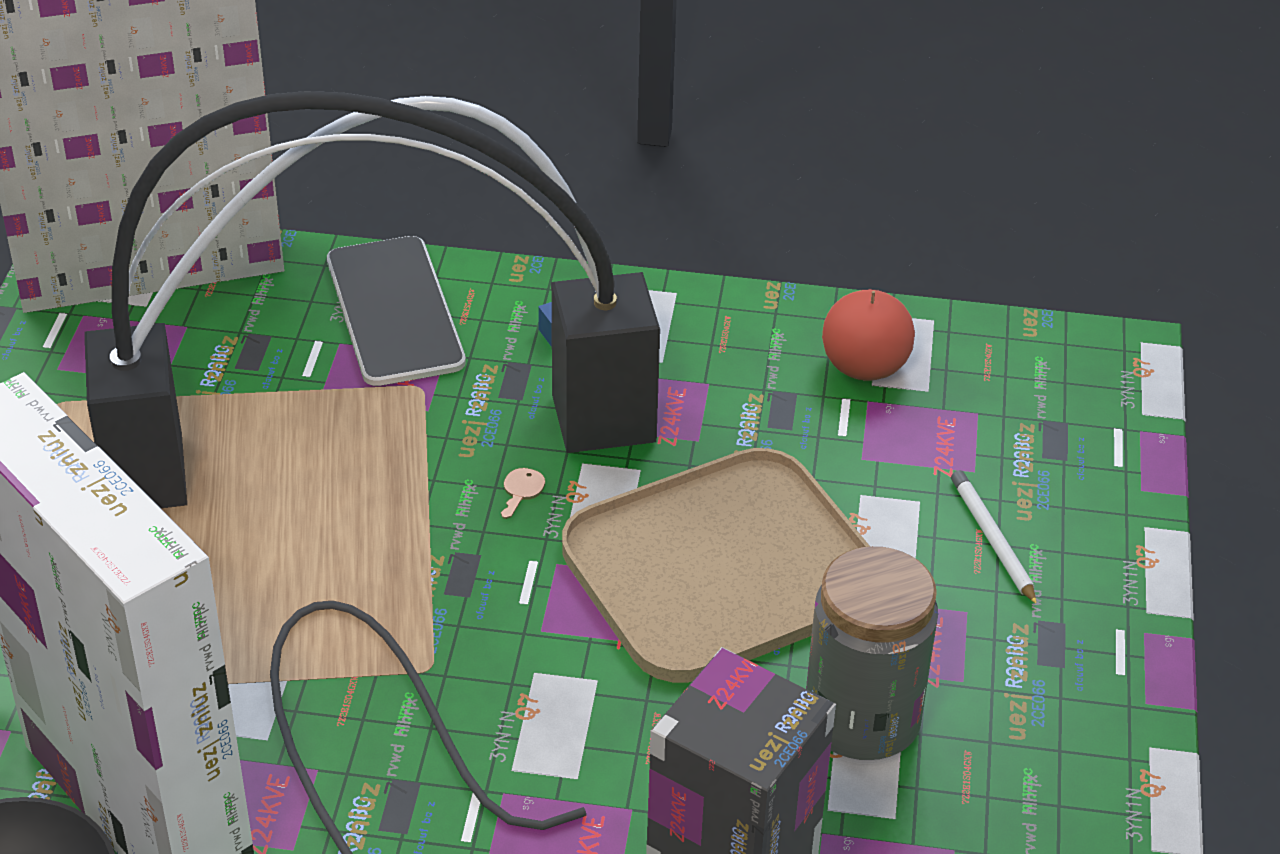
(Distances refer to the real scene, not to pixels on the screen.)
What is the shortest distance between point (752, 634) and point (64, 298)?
1.975 ft

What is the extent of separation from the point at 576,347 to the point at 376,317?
0.737 ft

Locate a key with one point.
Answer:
(521, 488)

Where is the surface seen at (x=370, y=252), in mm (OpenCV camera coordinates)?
(-208, -135, 1813)

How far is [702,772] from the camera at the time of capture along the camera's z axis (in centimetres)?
121.1

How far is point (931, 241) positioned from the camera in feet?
10.005

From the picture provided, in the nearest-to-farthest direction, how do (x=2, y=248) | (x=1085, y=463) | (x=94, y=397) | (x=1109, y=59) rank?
(x=94, y=397)
(x=1085, y=463)
(x=2, y=248)
(x=1109, y=59)

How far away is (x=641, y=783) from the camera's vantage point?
4.763 ft

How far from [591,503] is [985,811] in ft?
1.180

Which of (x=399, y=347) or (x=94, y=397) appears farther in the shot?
(x=399, y=347)

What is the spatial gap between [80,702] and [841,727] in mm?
458

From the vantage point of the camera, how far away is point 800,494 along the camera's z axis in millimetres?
1636

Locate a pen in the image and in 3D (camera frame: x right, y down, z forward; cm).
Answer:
(994, 535), at (24.2, 7.4, 160.1)

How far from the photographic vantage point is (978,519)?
161.6cm

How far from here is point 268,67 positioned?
3.307 m

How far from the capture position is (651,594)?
1.564 metres

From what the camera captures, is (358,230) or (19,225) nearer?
(19,225)

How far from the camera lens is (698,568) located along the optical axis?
1.582 metres

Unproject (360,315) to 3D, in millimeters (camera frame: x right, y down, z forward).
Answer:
(-209, -84, 1758)
